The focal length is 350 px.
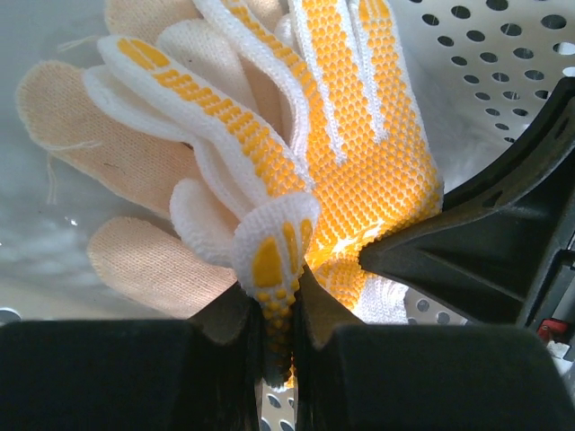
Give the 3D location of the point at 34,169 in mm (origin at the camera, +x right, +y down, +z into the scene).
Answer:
(-98, -20, 139)

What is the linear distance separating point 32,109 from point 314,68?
109 mm

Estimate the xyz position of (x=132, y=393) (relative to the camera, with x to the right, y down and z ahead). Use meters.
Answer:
(-0.013, 0.015, 0.030)

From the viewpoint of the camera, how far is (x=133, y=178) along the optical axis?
0.141 metres

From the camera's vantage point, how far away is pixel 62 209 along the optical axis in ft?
0.483

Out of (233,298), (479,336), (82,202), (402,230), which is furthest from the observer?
(402,230)

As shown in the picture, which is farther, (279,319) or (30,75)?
(30,75)

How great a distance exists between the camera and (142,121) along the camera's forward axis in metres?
0.126

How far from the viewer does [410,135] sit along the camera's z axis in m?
0.165

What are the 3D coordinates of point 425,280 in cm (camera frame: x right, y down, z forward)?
(7.4, 3.2, 17.9)

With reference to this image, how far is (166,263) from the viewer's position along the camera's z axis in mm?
152

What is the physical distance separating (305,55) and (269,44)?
0.016 meters

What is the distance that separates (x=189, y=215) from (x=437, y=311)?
0.674 feet

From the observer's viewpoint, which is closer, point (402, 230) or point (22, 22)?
point (22, 22)

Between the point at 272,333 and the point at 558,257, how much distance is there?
0.110 metres

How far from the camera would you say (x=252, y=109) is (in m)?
0.148

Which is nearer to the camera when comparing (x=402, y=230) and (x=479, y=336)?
(x=479, y=336)

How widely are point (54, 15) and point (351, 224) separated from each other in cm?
13.9

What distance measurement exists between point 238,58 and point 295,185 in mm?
57

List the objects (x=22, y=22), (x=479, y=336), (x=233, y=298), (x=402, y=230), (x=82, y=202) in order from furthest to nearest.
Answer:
(x=402, y=230) → (x=82, y=202) → (x=22, y=22) → (x=233, y=298) → (x=479, y=336)

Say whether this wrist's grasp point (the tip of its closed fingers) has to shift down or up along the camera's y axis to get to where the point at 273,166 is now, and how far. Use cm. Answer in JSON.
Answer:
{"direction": "up", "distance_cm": 3.8}

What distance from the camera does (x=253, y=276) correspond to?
0.096m

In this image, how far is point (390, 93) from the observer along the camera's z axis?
160 mm

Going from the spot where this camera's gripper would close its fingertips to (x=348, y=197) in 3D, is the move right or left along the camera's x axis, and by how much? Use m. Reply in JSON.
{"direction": "right", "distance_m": 0.031}

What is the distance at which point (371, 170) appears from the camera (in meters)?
0.163

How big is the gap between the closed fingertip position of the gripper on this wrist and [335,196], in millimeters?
39

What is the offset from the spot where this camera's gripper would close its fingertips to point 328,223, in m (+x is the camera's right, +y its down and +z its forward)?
(0.022, -0.017, 0.005)
